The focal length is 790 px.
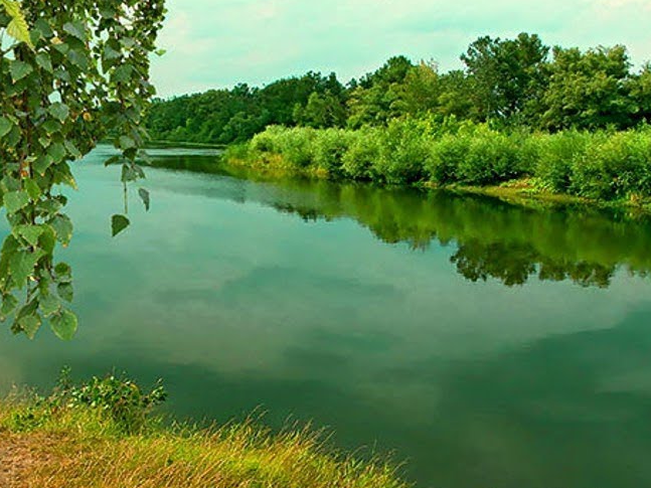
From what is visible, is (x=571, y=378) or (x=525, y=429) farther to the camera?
(x=571, y=378)

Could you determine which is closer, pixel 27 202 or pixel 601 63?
pixel 27 202

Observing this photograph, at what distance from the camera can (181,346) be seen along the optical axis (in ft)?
34.6

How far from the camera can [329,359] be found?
10.4 m

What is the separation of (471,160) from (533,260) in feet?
44.1

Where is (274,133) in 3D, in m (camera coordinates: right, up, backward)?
(-3.00, 6.44, -45.70)

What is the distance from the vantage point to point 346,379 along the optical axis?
9671 millimetres

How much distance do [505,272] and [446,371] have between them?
6262 mm

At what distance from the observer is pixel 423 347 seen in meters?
11.2

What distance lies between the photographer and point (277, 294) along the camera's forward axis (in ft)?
46.7

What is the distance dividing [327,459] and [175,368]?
3.95 meters

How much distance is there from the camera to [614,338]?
37.9 ft

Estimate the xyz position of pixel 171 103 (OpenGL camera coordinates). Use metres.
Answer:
(-13.47, 12.30, -68.32)

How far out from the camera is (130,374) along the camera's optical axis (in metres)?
9.09

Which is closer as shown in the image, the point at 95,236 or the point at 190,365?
the point at 190,365

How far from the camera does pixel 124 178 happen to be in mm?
2620

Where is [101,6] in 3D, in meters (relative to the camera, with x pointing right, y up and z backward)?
(-0.73, 0.77, -2.54)

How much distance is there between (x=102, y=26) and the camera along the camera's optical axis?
2590 mm

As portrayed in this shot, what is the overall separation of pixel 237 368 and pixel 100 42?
762cm

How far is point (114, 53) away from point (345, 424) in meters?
6.30

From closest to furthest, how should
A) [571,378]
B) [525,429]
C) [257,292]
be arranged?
[525,429], [571,378], [257,292]

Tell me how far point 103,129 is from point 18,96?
59cm

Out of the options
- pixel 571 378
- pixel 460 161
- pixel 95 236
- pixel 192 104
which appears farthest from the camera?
pixel 192 104
